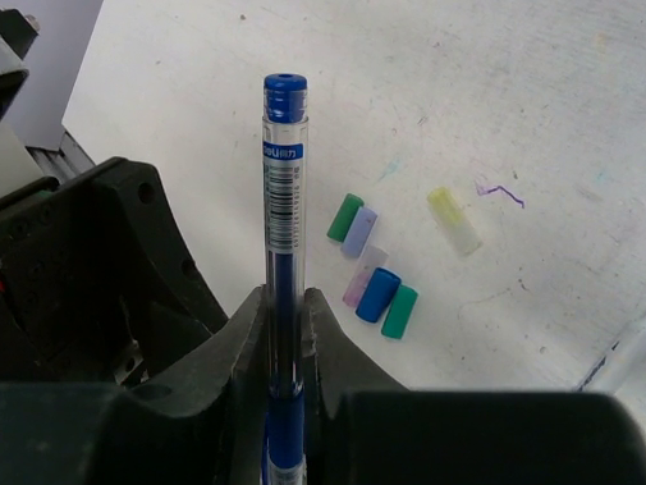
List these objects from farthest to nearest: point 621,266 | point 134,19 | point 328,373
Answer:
point 134,19 → point 621,266 → point 328,373

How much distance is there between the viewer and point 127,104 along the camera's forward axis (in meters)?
0.515

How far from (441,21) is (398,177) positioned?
95 millimetres

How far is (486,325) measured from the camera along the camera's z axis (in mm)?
269

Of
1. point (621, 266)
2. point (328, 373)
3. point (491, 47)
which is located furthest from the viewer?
point (491, 47)

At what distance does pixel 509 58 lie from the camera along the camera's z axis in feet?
0.892

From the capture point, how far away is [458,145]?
11.27 inches

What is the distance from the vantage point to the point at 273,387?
0.133 metres

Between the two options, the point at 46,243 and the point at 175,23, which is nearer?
the point at 46,243

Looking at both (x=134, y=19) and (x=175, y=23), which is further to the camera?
(x=134, y=19)

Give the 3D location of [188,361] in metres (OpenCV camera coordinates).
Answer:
(-0.024, 0.022, 0.090)

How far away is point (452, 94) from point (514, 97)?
0.120 ft

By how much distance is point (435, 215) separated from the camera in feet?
0.956

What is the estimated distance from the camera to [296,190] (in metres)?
0.104

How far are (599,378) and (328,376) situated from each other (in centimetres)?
19.0

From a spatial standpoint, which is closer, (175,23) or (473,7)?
(473,7)

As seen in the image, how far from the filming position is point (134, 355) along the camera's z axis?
0.202 meters

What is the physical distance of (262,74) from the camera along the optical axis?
0.390 metres

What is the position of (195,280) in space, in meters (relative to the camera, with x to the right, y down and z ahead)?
(-0.048, 0.014, 0.186)

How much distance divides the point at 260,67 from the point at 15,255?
0.290 metres

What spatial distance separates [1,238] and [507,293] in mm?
227

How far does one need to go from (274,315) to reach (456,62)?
0.225m

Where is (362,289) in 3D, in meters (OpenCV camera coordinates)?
(0.025, 0.030, 0.315)
